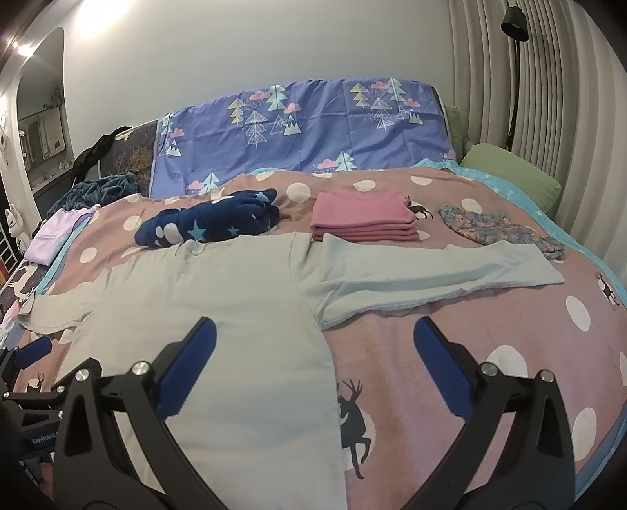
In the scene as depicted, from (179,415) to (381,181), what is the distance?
2.446ft

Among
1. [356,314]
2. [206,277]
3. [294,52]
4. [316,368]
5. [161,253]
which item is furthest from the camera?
[294,52]

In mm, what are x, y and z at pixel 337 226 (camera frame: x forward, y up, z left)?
(406, 37, -39)

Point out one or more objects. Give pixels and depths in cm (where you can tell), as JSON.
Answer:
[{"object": "floral garment", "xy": [497, 229]}, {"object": "green pillow", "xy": [513, 177], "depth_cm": 67.9}]

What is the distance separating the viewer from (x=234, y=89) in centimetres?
100.0

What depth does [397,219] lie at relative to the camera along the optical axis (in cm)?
40.2

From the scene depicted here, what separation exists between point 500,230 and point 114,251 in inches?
40.54

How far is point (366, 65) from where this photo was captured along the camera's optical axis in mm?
1011

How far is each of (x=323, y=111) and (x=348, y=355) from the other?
41.30 inches

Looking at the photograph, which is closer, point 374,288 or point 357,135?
point 374,288

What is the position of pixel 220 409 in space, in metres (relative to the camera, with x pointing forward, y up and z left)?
(0.190, -0.163, 0.095)

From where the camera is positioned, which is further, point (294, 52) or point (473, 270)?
point (294, 52)

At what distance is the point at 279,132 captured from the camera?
98.3 cm

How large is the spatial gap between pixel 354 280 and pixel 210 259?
0.857 feet

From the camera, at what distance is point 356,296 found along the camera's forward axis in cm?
29.3

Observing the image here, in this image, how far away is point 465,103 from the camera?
1070mm

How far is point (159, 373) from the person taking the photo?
6.1cm

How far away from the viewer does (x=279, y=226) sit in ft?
1.81
